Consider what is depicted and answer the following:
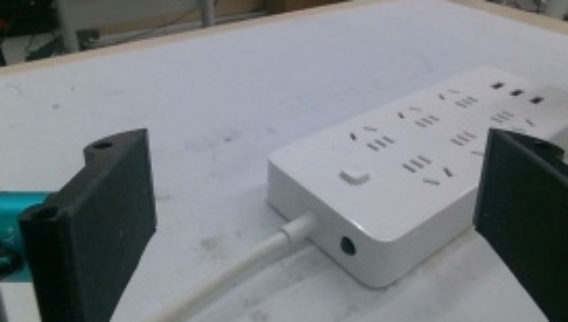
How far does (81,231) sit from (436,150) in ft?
0.695

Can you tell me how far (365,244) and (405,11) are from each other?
45.8 centimetres

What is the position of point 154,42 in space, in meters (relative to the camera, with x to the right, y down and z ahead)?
(-0.138, -0.126, 0.472)

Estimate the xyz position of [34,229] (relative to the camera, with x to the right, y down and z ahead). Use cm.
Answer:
(-3.6, 1.0, 6.5)

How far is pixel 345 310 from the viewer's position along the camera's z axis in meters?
0.195

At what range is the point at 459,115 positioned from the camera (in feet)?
0.918

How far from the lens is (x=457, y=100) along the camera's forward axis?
296mm

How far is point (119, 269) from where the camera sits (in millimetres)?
83

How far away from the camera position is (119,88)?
37.7cm

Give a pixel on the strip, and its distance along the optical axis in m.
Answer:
[432,169], 0.232 m

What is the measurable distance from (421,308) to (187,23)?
8.184 ft

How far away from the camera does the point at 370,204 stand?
208 millimetres

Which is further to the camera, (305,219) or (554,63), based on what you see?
(554,63)

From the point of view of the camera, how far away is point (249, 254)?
20.0 centimetres

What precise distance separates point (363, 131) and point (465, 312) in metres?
0.110

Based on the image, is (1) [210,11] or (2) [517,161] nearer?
(2) [517,161]

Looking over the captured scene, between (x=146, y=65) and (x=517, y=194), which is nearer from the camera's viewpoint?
(x=517, y=194)

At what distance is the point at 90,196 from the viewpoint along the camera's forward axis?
7.2cm
